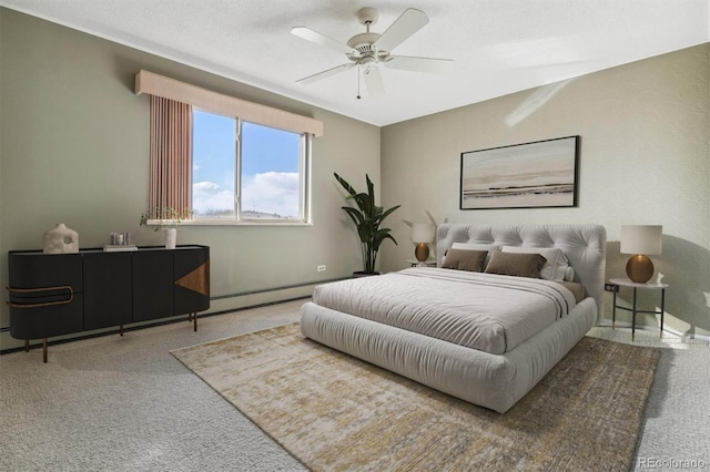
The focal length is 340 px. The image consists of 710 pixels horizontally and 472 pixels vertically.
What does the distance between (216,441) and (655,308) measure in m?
4.04

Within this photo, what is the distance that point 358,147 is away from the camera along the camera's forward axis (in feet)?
18.2

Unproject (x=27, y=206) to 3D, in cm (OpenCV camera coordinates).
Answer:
(-265, -24, 279)

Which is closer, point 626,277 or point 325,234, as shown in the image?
point 626,277

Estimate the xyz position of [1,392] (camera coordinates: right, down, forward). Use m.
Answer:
(-2.14, 0.95, 2.09)

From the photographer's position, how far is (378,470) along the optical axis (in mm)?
1450

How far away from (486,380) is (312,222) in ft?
11.4

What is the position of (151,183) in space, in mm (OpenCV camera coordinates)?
(-2012, -521, 3410)

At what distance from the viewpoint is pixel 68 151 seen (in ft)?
9.73

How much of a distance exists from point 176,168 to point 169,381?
2.19 meters

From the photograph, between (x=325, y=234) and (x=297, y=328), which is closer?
(x=297, y=328)

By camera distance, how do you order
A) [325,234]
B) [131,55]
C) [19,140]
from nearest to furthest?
[19,140] → [131,55] → [325,234]

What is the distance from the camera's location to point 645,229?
3.09 metres

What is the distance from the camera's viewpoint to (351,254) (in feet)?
18.0

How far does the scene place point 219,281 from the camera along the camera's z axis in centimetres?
395

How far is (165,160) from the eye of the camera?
3492 mm

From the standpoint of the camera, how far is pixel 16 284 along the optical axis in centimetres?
249

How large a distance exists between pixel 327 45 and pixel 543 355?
2641 millimetres

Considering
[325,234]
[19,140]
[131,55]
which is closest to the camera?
[19,140]

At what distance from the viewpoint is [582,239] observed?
11.7 feet

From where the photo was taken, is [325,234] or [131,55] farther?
[325,234]

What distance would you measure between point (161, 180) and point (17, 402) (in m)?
2.13

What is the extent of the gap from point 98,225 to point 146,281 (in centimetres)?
73
